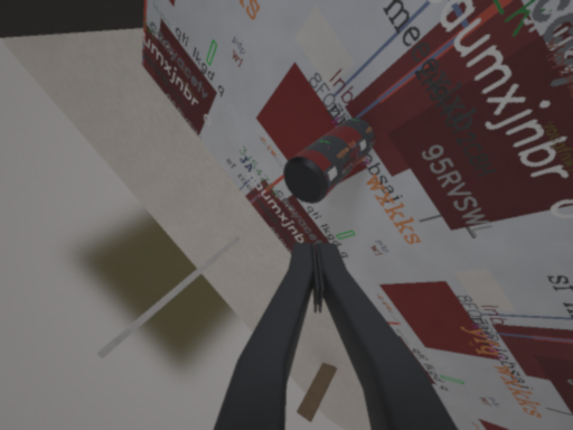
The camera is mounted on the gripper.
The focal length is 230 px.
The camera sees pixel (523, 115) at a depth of 8.2 inches.
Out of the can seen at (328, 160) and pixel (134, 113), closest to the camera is the can seen at (328, 160).
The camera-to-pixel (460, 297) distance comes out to 13.9 inches.
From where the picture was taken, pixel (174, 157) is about 91.9 inches away.
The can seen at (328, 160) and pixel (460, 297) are 12.5 inches apart.
